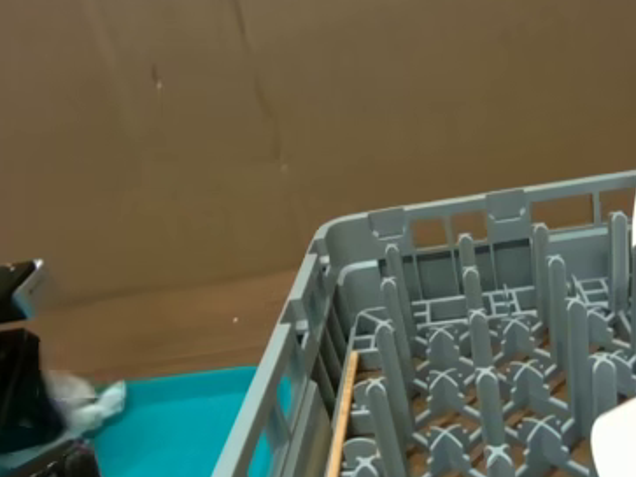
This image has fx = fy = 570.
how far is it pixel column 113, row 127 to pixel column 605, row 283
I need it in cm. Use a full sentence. The straight-line distance between pixel column 113, row 127 and pixel column 605, row 283 is 50.2 centimeters.
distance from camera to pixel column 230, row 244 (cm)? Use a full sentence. The distance from the camera to pixel column 230, row 244 is 65.7 centimeters.
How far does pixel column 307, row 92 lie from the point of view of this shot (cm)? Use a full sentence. The distance from the camera to pixel column 307, row 92 comes out to 57.9 centimeters.
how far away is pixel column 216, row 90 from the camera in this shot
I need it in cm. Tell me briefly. The scene depth at pixel column 216, row 90 is 59.1 centimeters.
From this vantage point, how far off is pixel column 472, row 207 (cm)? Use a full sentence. From where the picture was taken, pixel column 472, row 207 is about 44.1 centimeters away.
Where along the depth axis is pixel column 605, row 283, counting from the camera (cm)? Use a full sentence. The picture puts pixel column 605, row 283 at a depth of 42.1 centimeters.
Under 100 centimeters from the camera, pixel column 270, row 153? yep
